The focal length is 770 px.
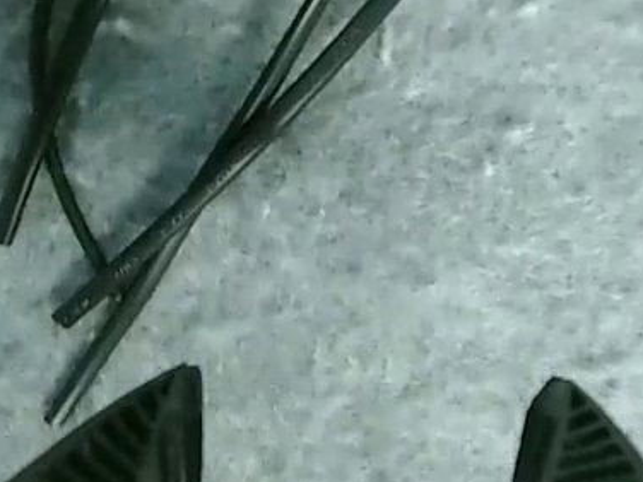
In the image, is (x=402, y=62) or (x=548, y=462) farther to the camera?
(x=402, y=62)

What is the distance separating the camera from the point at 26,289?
0.18 metres

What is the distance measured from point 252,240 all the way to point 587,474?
9.7 cm

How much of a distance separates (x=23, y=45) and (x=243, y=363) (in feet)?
0.29

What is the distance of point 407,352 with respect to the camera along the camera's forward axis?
18.5 centimetres

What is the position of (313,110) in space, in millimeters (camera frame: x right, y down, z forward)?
(-2, -29, 174)

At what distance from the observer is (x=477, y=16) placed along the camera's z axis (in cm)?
17.2

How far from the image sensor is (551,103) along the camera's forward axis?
176 millimetres

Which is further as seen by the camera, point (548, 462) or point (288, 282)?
point (288, 282)

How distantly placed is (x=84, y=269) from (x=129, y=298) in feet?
0.04

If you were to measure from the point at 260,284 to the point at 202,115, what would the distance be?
41mm

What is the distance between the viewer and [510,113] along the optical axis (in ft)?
0.58

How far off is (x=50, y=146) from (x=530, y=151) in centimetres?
10.8

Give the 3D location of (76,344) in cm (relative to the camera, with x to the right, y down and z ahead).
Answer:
(-5.9, 2.5, 18.2)

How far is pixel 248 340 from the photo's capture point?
18.3 cm

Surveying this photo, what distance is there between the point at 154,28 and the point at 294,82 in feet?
0.11

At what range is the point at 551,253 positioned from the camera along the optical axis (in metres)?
0.18

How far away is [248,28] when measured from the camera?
170 mm

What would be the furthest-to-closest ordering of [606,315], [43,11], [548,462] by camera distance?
[606,315]
[43,11]
[548,462]

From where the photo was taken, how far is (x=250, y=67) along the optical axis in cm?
17.1

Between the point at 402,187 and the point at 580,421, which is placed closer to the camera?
the point at 580,421

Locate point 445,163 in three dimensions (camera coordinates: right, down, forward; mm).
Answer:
(28, -18, 177)

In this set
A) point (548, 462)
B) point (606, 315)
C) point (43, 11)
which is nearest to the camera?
point (548, 462)
